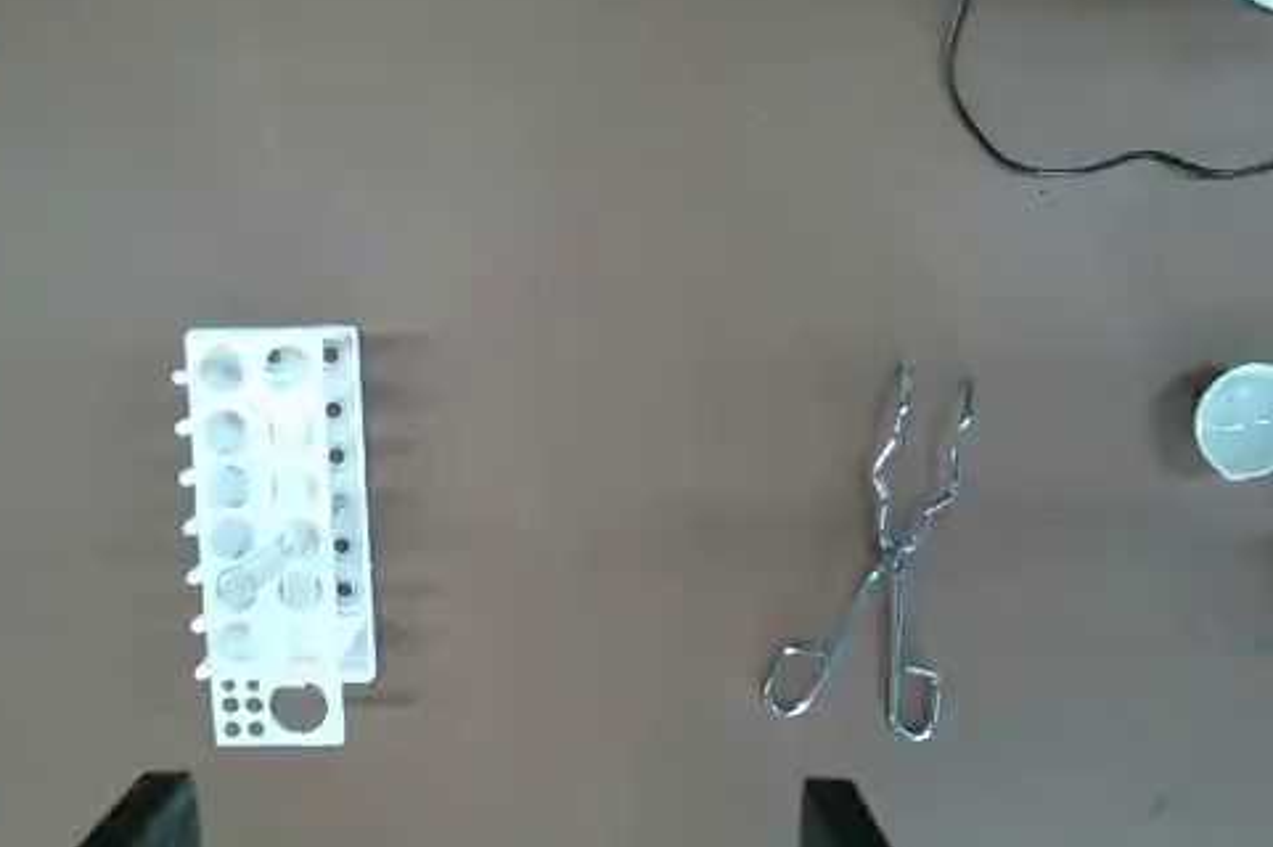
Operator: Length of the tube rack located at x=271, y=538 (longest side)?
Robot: about 220 millimeters
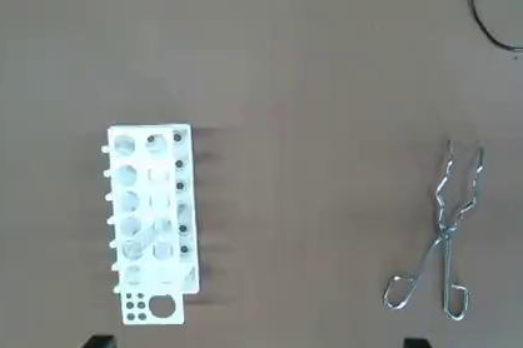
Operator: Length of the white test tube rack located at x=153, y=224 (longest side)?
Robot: about 221 millimeters
